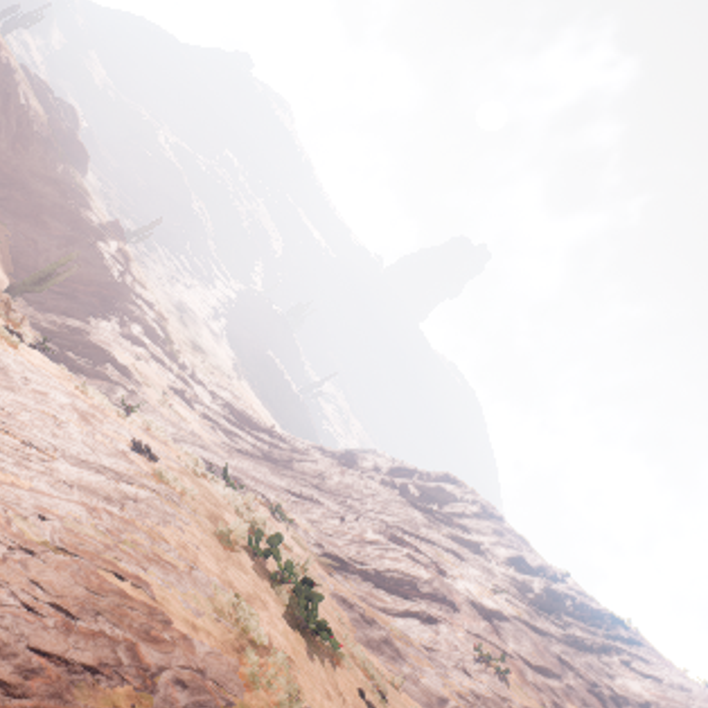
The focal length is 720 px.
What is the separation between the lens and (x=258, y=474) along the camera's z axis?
1559 inches

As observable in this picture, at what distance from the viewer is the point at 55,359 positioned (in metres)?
37.0

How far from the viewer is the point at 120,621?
6.47 meters

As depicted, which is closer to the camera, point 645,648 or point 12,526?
point 12,526

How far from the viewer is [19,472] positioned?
802cm

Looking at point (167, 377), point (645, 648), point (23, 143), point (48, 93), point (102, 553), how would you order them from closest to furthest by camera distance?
point (102, 553)
point (645, 648)
point (167, 377)
point (23, 143)
point (48, 93)

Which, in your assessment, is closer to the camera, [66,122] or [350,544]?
[350,544]

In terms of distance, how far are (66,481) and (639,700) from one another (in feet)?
105

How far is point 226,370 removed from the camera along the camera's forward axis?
2606 inches

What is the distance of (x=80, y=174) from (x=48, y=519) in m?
61.9

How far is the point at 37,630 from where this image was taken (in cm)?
575

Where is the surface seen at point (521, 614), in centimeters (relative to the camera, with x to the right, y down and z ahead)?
(692, 1089, 3451)

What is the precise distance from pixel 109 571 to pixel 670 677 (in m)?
38.2

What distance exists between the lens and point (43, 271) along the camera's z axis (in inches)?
1354

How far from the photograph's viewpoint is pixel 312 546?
89.6 feet

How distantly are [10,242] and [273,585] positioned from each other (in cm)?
4476

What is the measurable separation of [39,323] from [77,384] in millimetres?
27498

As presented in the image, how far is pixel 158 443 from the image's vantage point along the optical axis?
14375mm

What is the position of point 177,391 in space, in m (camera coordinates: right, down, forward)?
(-12.12, 2.26, 48.17)

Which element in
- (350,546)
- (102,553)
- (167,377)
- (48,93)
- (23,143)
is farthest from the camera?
(48,93)

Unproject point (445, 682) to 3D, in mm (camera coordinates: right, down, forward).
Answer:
(2176, 8375, 20932)

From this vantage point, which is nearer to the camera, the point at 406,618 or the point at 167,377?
the point at 406,618

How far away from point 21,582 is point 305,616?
17.3 feet
